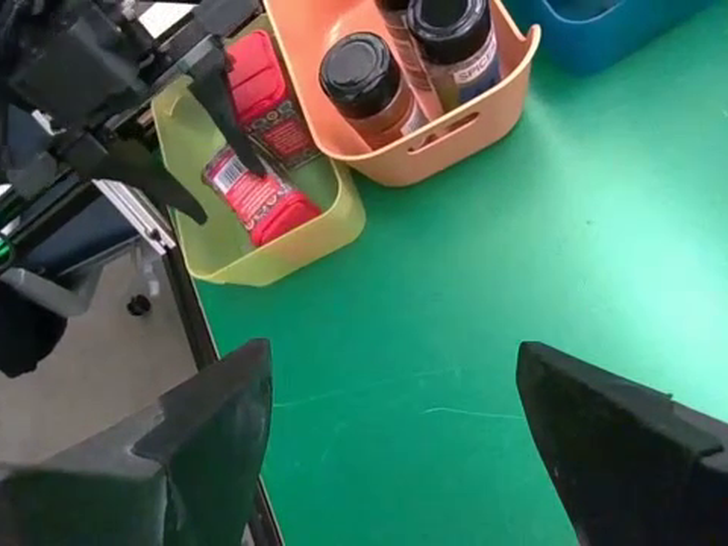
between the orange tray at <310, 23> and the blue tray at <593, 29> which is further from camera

the orange tray

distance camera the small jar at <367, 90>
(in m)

0.274 metres

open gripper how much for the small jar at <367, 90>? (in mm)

42 millimetres

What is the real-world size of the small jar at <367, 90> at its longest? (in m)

0.066 metres

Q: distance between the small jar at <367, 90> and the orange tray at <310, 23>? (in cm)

16.6 centimetres

